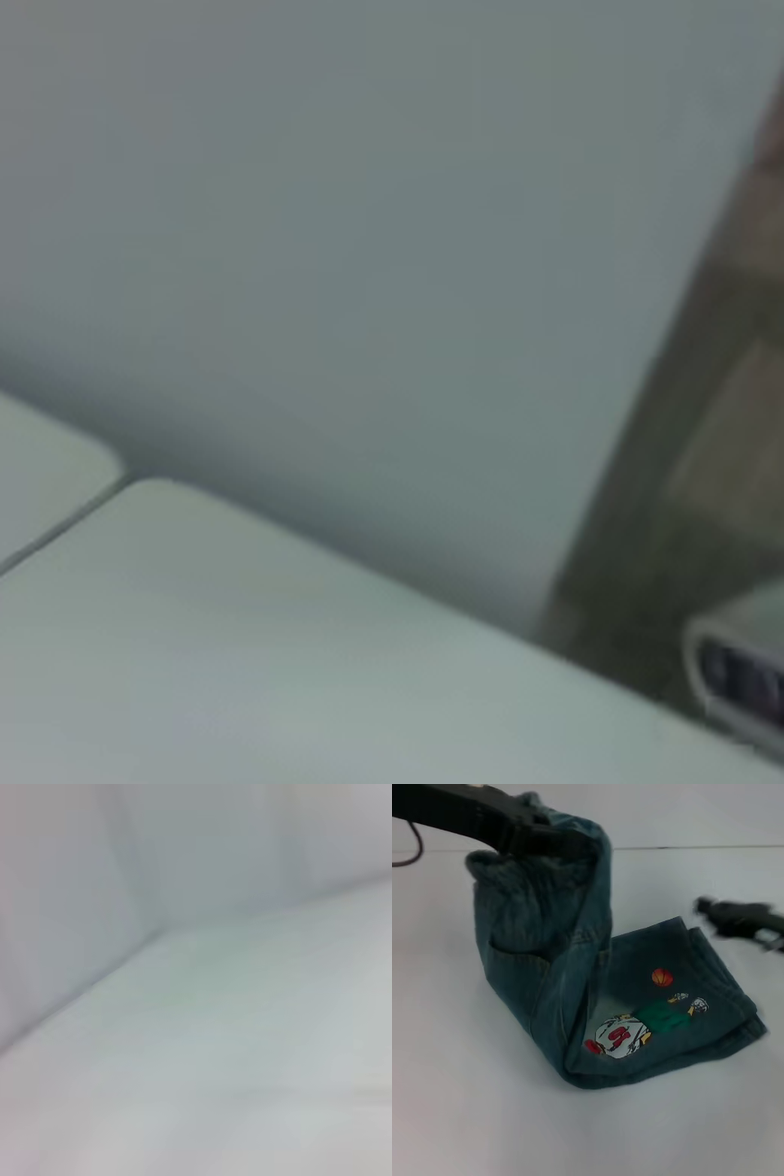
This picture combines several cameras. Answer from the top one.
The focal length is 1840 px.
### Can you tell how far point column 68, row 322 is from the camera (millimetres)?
I'd estimate 900 mm.

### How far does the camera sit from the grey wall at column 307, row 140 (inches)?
Maybe 32.7 in.

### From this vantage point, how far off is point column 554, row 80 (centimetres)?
Estimated at 78.8 cm.

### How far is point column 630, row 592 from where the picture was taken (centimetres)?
Roughly 238.8 cm.

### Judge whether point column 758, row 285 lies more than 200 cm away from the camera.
yes

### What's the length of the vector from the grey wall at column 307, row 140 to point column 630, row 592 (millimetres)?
They're about 1639 mm apart.

